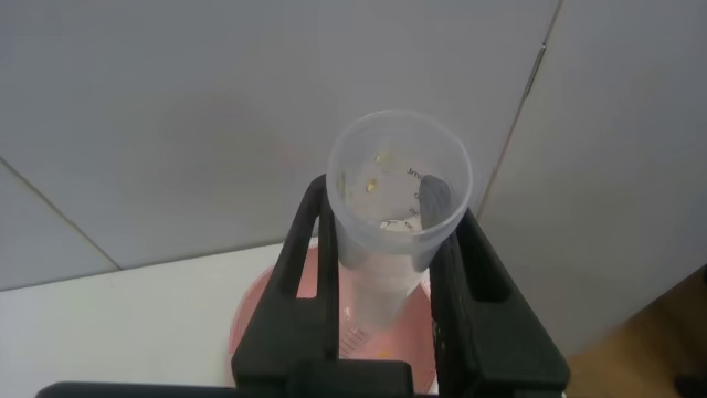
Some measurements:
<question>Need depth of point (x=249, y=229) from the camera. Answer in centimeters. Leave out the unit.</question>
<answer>36.4</answer>
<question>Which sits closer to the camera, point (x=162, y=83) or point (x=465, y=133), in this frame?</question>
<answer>point (x=162, y=83)</answer>
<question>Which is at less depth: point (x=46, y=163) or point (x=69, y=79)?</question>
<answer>point (x=69, y=79)</answer>
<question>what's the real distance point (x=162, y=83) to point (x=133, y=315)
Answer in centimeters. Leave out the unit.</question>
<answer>23.3</answer>
